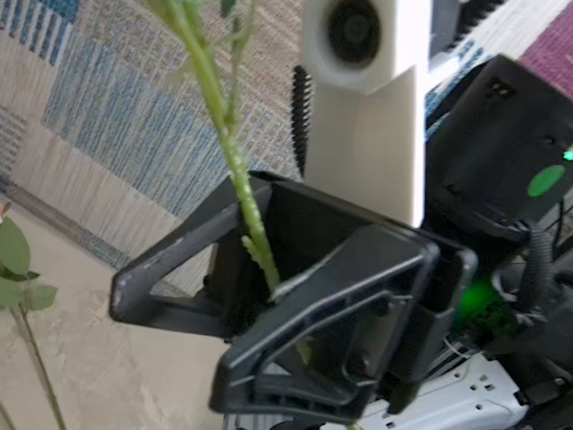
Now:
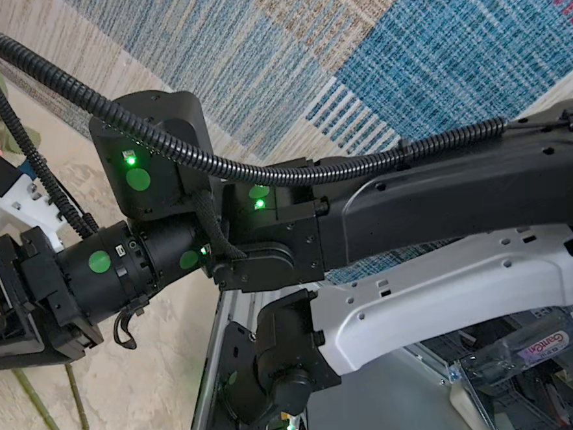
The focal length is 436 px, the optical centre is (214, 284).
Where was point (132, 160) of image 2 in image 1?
moved
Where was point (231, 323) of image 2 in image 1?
out of view
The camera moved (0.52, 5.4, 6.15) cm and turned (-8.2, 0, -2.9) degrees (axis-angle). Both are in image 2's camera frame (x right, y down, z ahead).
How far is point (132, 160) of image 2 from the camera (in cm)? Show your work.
Same point in image 1: it moved, so can't triangulate
Estimated depth ≈ 26.4 cm
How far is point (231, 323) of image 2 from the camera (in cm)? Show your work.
Same point in image 1: out of view, so can't triangulate
Estimated depth ≈ 54.7 cm
